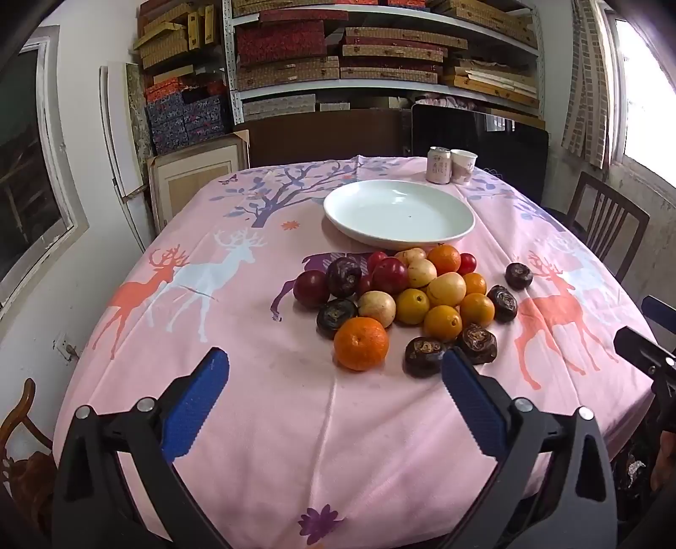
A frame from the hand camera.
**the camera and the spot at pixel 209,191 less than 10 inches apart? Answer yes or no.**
No.

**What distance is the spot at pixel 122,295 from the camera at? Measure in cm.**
Approx. 30.0 centimeters.

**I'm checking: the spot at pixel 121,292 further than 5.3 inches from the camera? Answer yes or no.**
Yes.

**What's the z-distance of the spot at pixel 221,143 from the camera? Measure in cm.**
Approx. 115.9 centimeters.

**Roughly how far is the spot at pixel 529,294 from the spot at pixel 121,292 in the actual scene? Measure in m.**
Approx. 0.591 meters.

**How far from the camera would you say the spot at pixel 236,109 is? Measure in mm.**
Approx. 1116 millimeters.

